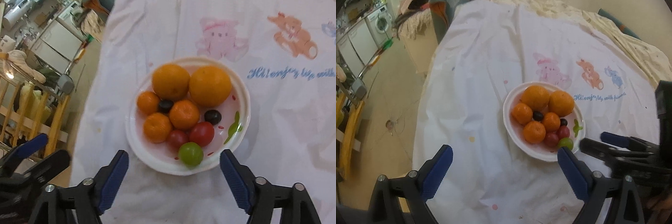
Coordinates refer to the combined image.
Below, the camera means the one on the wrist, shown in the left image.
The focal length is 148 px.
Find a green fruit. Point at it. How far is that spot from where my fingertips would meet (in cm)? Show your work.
Where the fingertips would meet: pixel (175, 154), depth ≈ 12.9 cm
Green fruit: pixel (191, 153), depth ≈ 17.1 cm
Ahead = object depth − fingertip depth = 17.1 − 12.9 = 4.2 cm
Right of the fingertips ≈ 1.9 cm
Down from the fingertips ≈ 1.2 cm
Distance = √(ahead² + right² + down²) = √(4.2² + 1.9² + 1.2²) = 4.8 cm
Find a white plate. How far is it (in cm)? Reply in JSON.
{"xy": [243, 100], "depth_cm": 19.1}
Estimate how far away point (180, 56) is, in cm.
27.7
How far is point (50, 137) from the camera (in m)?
1.051
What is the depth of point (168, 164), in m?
0.193
